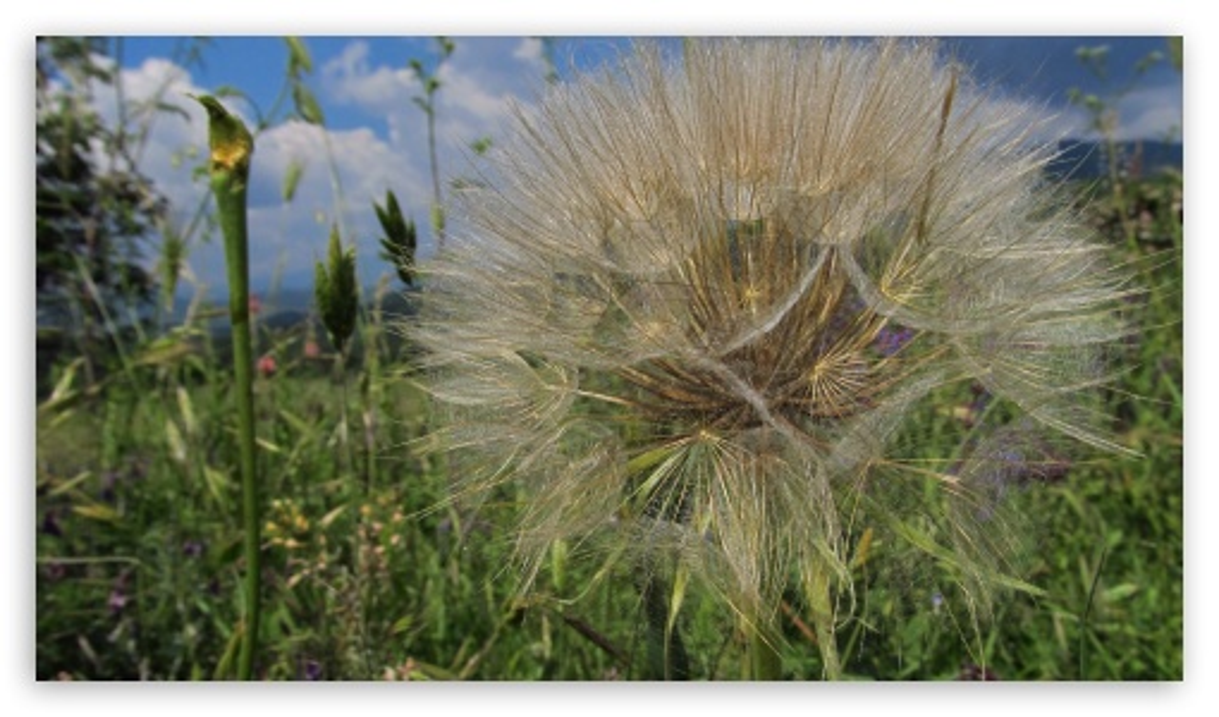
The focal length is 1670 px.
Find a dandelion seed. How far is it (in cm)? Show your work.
Position in the image: (761, 314)
Edges: (417, 335), (1119, 285)
Size in the image = √((1119 − 417)² + (335 − 285)²) = 704 px
Actual size ≈ 9.5 cm
Distance = focal length × actual size / size in the image = 1670 × 9.5 / 704 = 22.5 cm
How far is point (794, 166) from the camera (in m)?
0.222
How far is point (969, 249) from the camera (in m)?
0.230
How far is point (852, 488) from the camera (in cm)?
22.0
